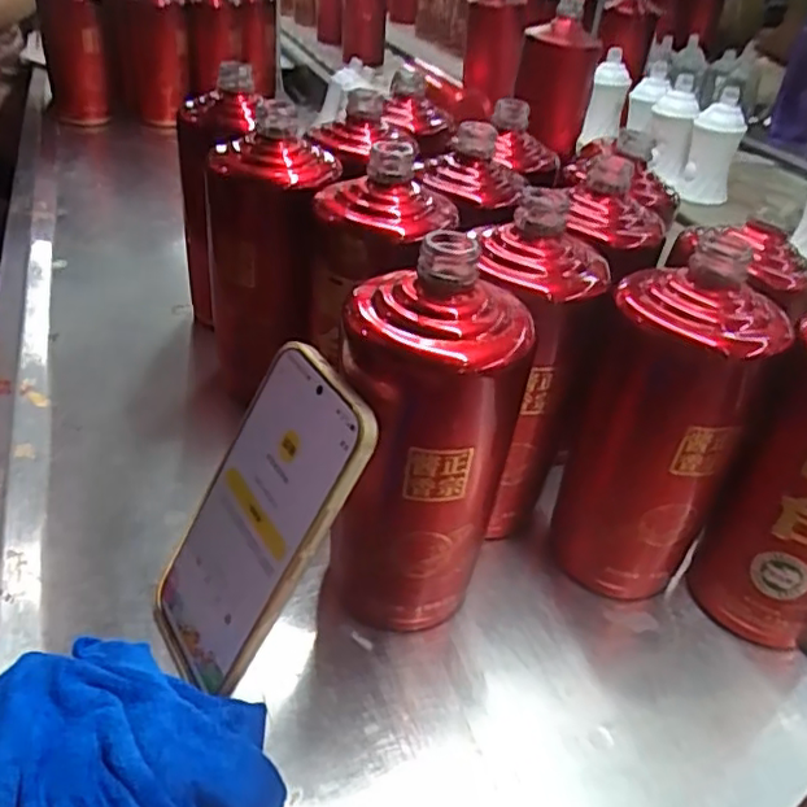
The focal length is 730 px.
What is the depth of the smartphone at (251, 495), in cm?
33.2
